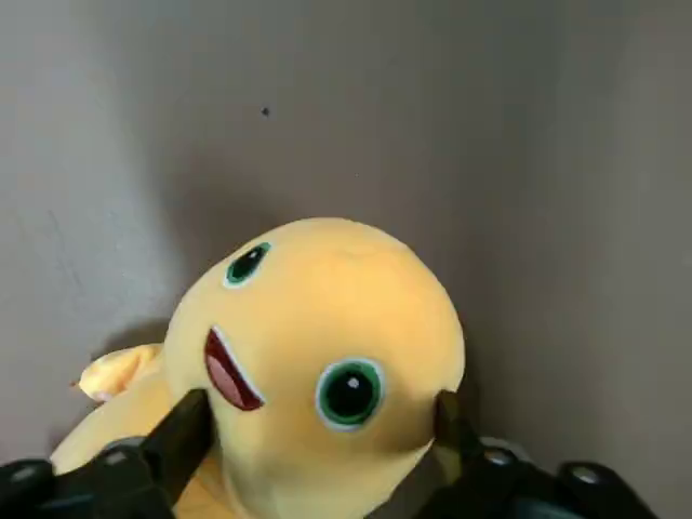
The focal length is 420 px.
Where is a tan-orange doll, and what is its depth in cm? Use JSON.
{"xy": [320, 340], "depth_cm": 12.0}
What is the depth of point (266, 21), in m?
0.187
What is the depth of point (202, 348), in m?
0.128
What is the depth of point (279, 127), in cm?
20.2
